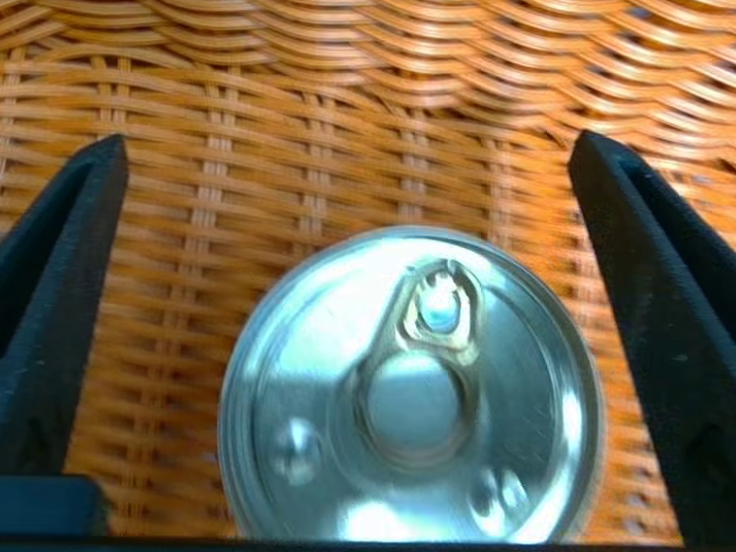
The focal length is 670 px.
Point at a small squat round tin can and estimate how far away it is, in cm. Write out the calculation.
Pixel: (413, 419)
Edge pixels: (226, 382), (597, 386)
Apparent size = √((597 - 226)² + (386 - 382)²) = 371 px
True size ≈ 6.8 cm
Distance = focal length × true size / apparent size = 670 × 6.8 / 371 = 12.3 cm
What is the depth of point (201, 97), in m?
0.157
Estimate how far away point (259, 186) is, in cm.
15.7
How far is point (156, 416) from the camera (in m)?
0.150
